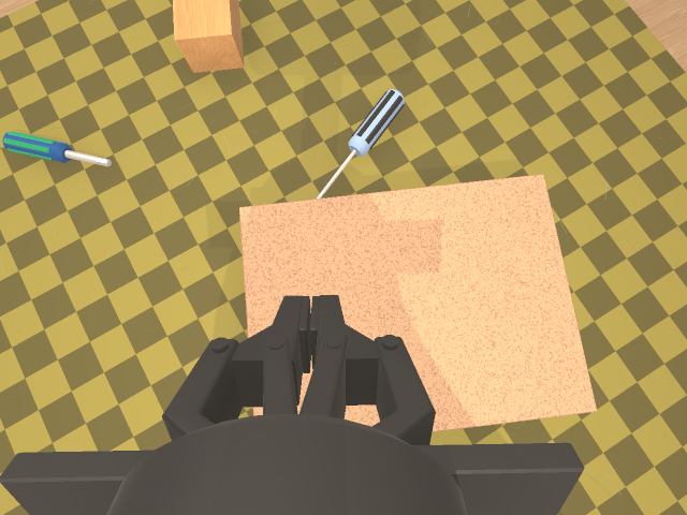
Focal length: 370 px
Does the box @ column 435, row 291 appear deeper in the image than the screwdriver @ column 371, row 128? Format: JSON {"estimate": false}
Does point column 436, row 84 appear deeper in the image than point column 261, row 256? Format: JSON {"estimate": true}
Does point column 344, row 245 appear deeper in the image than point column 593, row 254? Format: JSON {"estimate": false}
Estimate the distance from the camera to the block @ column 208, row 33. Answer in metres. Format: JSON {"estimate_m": 0.336}
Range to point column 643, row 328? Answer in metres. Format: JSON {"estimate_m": 0.334}
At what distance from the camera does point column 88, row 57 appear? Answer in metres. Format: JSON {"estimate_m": 0.381}
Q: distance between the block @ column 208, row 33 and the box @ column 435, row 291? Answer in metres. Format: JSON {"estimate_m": 0.300}
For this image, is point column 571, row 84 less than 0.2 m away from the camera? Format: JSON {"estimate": false}
